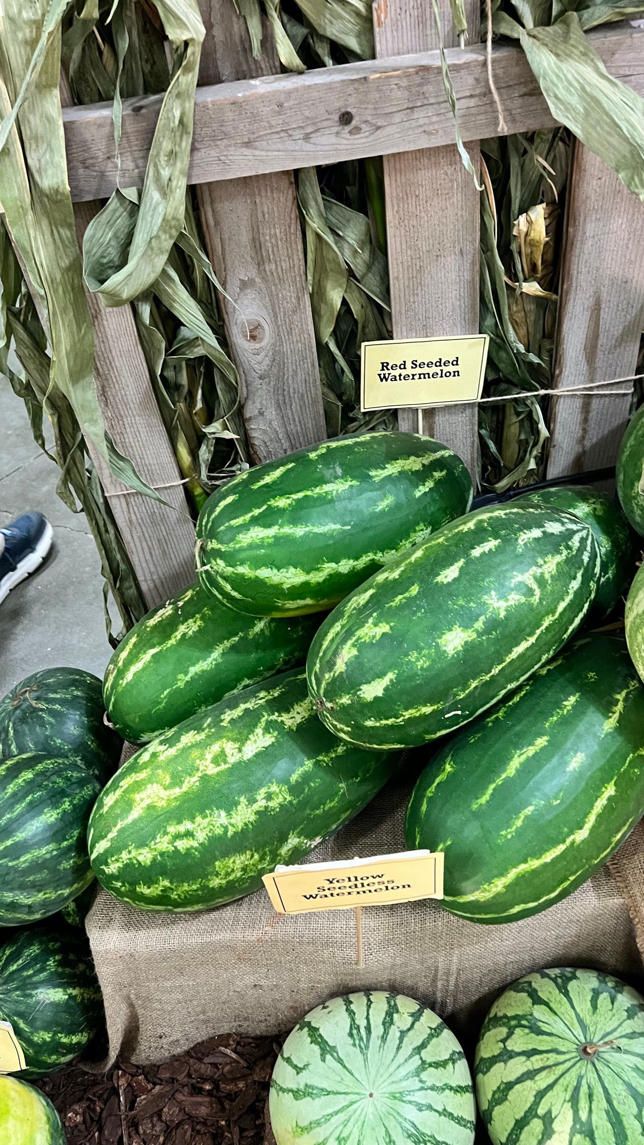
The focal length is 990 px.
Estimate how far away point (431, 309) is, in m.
1.390
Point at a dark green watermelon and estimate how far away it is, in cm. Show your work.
Position in the image: (604, 537)
Endpoints: (572, 485), (624, 592)
Size in pixels = √((624 − 572)² + (592 − 485)²) = 119 px
Actual size ≈ 16.0 cm
Depth = focal length × actual size ÷ size in pixels = 990 × 16.0 ÷ 119 = 133.1 cm
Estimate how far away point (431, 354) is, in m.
1.429
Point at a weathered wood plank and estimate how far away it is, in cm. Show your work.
Position in the image: (143, 450)
Endpoints: (85, 202), (171, 594)
Size in pixels = √((171 − 85)² + (594 − 202)²) = 401 px
Actual size ≈ 59.5 cm
Depth = focal length × actual size ÷ size in pixels = 990 × 59.5 ÷ 401 = 146.9 cm
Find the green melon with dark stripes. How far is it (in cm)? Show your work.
Position in the image: (228, 800)
Endpoints: (95, 871), (382, 752)
Size in pixels = √((382 − 95)² + (871 − 752)²) = 311 px
Actual size ≈ 39.1 cm
Depth = focal length × actual size ÷ size in pixels = 990 × 39.1 ÷ 311 = 124.5 cm
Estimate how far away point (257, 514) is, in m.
1.270
